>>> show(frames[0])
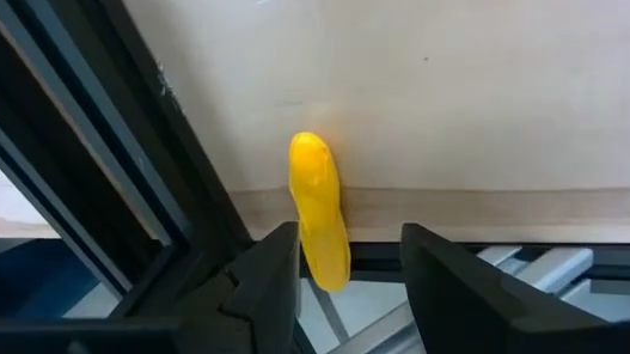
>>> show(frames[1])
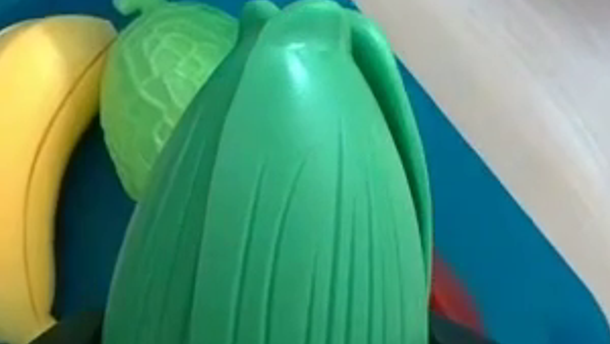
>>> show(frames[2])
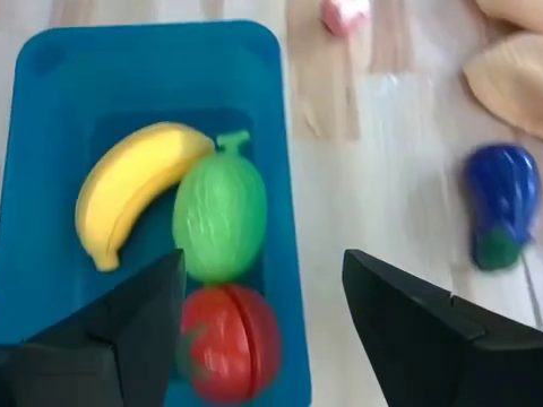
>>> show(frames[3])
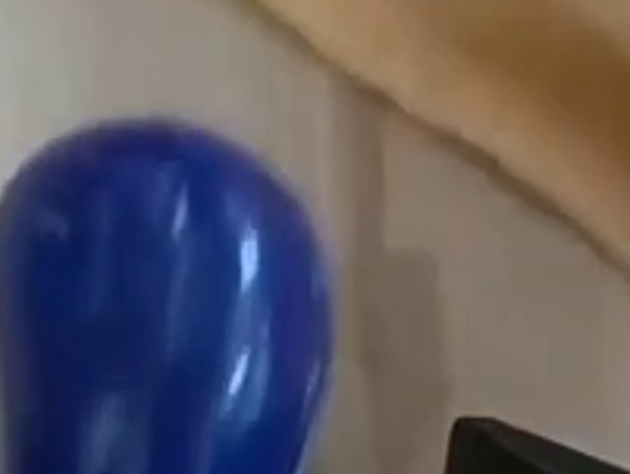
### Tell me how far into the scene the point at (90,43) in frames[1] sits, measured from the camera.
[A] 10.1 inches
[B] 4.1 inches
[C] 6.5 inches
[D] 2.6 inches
[C] 6.5 inches

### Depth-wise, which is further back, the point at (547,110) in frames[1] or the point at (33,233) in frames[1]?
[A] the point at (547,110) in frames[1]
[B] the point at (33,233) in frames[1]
[A] the point at (547,110) in frames[1]

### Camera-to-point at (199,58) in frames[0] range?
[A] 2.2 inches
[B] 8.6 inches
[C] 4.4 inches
[C] 4.4 inches

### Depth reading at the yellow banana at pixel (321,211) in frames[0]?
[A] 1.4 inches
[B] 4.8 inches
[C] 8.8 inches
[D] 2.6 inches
[B] 4.8 inches

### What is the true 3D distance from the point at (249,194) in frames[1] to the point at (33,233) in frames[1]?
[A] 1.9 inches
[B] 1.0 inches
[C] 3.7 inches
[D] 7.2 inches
[C] 3.7 inches

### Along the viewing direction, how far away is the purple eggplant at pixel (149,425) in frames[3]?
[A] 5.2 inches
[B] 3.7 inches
[B] 3.7 inches

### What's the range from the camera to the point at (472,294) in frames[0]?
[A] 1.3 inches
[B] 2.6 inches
[B] 2.6 inches

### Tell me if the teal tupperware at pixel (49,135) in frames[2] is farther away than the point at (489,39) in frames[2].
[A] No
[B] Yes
[A] No

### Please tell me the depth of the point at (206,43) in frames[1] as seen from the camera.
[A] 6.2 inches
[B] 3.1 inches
[A] 6.2 inches

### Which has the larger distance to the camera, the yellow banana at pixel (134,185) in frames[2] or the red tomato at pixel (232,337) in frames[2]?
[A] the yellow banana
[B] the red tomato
[A] the yellow banana

